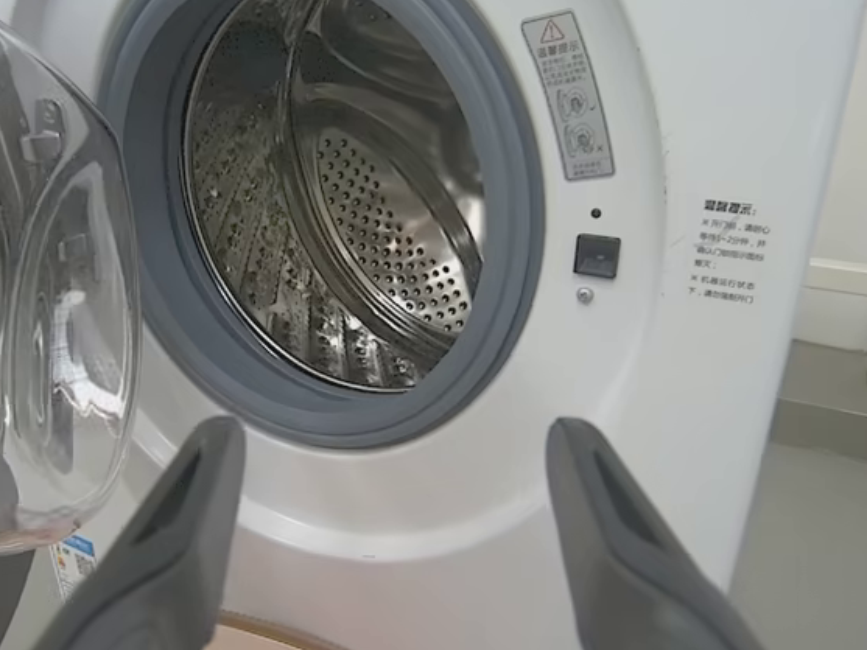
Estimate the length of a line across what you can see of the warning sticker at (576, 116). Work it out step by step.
Real span ≈ 8.2 cm
Edges: (547, 15), (594, 178)
Span in the image = √((594 - 547)² + (178 - 15)²) = 170 px
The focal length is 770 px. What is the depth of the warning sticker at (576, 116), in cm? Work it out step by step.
Distance = focal length × real span / span in the image = 770 × 8.2 / 170 = 37.1 cm
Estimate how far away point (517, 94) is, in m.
0.388
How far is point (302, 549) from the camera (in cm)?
55.3
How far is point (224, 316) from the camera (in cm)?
61.4
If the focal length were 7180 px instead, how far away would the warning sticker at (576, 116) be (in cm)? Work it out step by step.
Distance = focal length × real span / span in the image = 7180 × 8.2 / 170 = 346.3 cm
